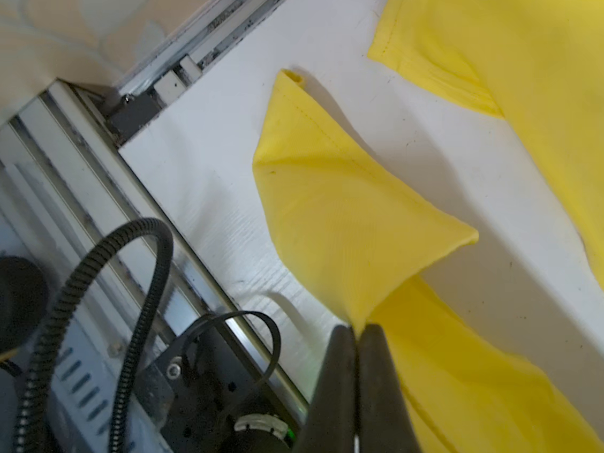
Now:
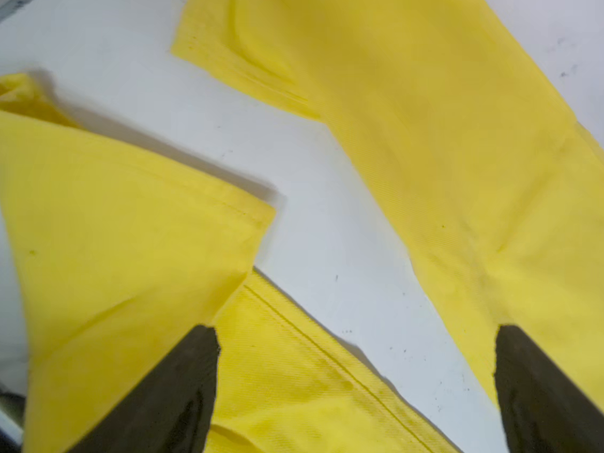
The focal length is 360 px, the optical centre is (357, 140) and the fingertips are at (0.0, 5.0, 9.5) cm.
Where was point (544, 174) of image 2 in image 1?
out of view
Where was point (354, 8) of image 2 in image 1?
[531, 11]
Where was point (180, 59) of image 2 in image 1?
[374, 62]
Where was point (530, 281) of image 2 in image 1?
out of view
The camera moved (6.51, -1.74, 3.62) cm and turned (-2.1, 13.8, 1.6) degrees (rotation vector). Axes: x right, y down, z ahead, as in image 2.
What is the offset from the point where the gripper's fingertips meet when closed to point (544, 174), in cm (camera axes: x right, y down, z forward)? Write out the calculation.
Match in image 1: out of view, so can't triangulate
Depth by eye: about 29.9 cm
Right of the camera = (x - centre x) * depth / focal length = (544 - 357) * 29.9 / 360 = 15.5 cm
Down from the camera = (y - centre y) * depth / focal length = (174 - 140) * 29.9 / 360 = 2.8 cm
Offset = (right, down, depth) - fingertips = (15.5, 2.8, 29.9) - (0.0, 5.0, 9.5) = (15.5, -2.2, 20.4) cm
Would the fingertips close on that exact spot? no
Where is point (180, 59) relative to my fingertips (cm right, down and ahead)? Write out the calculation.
Match in image 1: (374, 62)
Lens distortion: small
With the camera's turn undone = (374, 62) rotated by (2.1, -13.8, -1.6) degrees = (284, 47)
Shift in x = 284 - 180 = 104 px
Pixels from centre = 284 - 357 = -73 px
Depth = (focal length * move right - pixels from centre * move ahead) / shift = (360 * 6.51 - (-73) * 3.62) / 104 = (2343.6 - (-264.26)) / 104 = 2607.86 / 104 = 25.1 cm
Right of the camera: about -12.3 cm
Down from the camera: about -5.3 cm
Offset = (right, down, depth) - fingertips = (-12.3, -5.3, 25.1) - (0.0, 5.0, 9.5) = (-12.3, -10.3, 15.6) cm
Would the fingertips close on that exact spot? no
